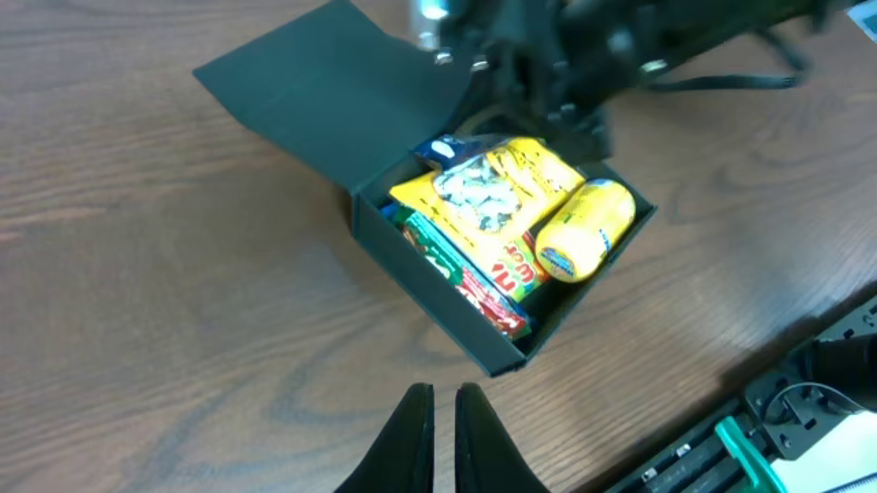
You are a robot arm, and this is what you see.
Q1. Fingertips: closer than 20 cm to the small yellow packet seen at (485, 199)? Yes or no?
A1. no

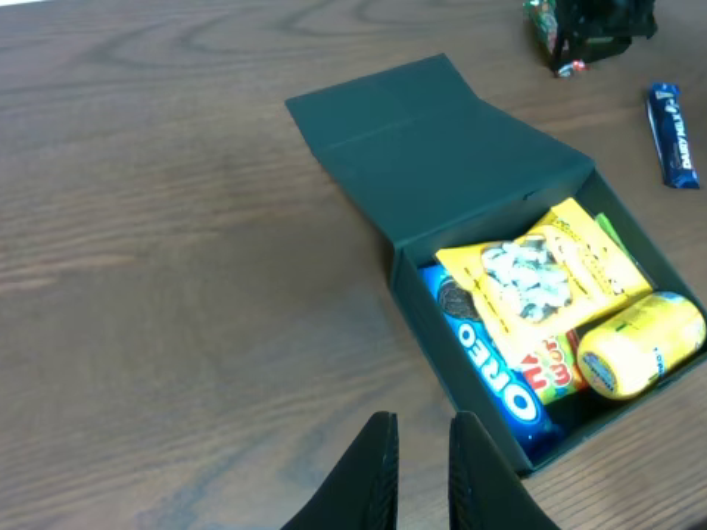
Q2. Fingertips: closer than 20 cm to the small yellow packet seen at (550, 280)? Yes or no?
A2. no

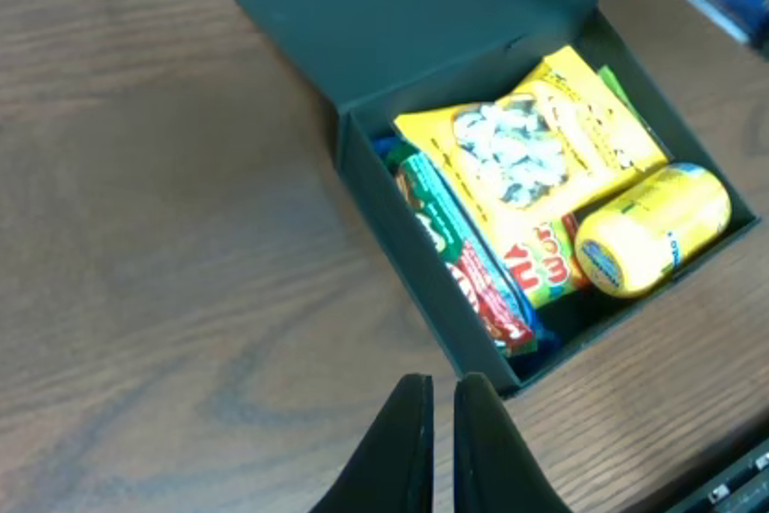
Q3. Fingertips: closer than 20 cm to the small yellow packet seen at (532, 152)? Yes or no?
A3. no

